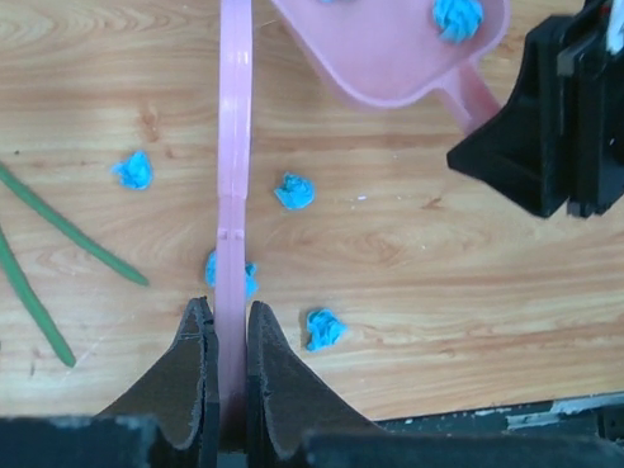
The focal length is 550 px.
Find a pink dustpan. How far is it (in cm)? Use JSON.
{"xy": [382, 57], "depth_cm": 34.5}
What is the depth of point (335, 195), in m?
0.52
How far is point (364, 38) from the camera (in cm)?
34.2
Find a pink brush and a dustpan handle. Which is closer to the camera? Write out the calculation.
Pink brush: at (236, 6), depth ≈ 16.6 cm
Dustpan handle: at (467, 98), depth ≈ 33.0 cm
Compare the depths: 16.6 < 33.0
Closer to the camera: pink brush
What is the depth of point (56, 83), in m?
0.48
